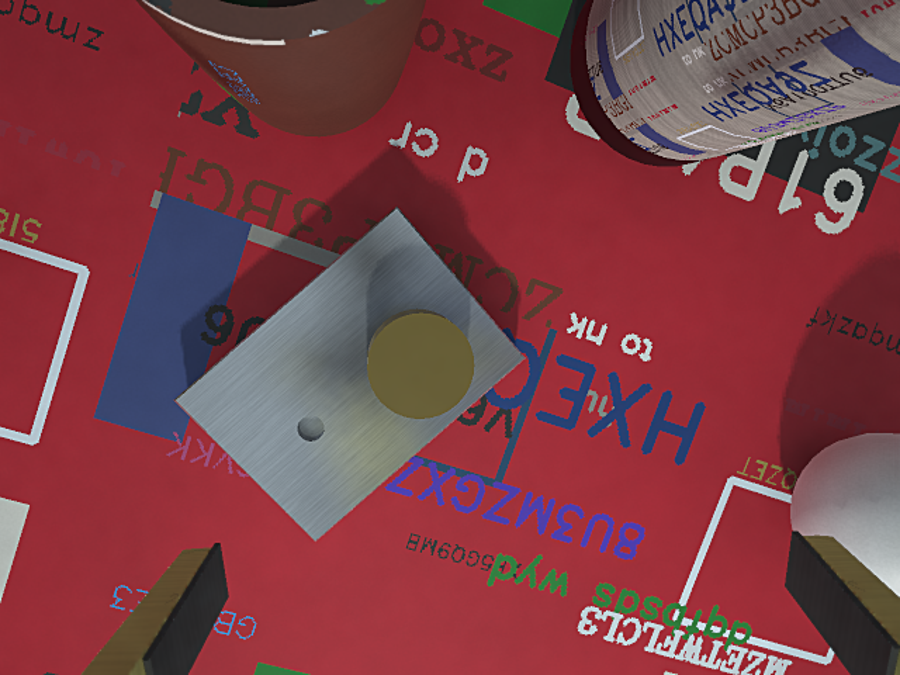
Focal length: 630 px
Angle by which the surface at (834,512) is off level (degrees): 76°
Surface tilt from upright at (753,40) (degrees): 0°
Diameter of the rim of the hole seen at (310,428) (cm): 0.8 centimetres
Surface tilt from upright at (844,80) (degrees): 0°
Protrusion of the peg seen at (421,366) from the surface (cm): 1.4 centimetres
